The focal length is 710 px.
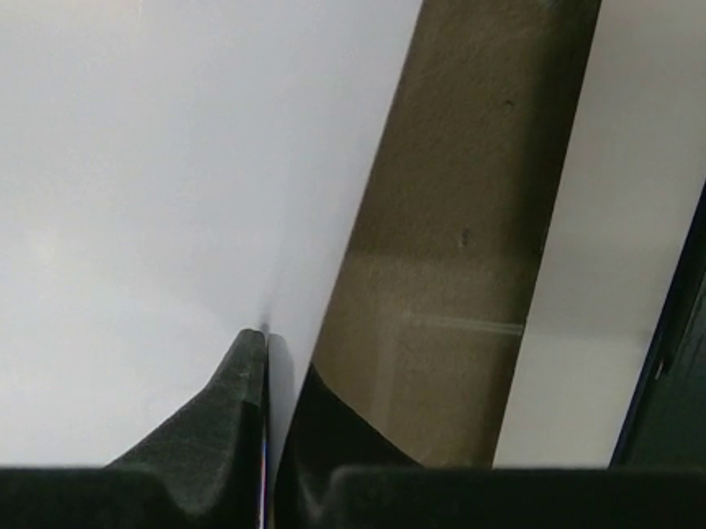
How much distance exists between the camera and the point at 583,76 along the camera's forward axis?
149mm

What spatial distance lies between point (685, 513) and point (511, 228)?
0.13m

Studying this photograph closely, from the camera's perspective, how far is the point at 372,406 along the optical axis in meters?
0.19

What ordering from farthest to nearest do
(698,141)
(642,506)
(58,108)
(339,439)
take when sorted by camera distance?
(58,108)
(698,141)
(339,439)
(642,506)

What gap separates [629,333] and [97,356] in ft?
0.43

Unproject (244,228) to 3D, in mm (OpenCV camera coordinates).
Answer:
(-26, -8, 166)

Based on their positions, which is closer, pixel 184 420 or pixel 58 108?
pixel 184 420

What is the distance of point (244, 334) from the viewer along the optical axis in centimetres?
14.1

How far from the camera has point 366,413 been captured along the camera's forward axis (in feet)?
0.64

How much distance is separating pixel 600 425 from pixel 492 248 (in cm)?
4.5

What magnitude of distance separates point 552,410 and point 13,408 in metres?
0.15

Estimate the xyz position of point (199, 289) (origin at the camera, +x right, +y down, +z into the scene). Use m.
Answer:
(-0.038, 0.006, 0.174)

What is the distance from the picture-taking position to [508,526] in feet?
0.11

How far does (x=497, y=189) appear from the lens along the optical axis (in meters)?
0.16

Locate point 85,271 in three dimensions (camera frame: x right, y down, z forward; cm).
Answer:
(-6.8, 0.2, 17.4)

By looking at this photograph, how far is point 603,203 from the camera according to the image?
141mm

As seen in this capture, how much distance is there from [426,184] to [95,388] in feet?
0.35

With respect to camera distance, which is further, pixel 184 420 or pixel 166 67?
pixel 166 67

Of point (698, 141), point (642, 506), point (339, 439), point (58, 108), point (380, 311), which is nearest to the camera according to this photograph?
point (642, 506)

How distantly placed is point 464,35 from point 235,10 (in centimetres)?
4.7

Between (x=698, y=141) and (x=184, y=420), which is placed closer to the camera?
(x=184, y=420)

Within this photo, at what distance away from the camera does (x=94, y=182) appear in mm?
164

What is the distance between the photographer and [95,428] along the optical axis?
0.20 m
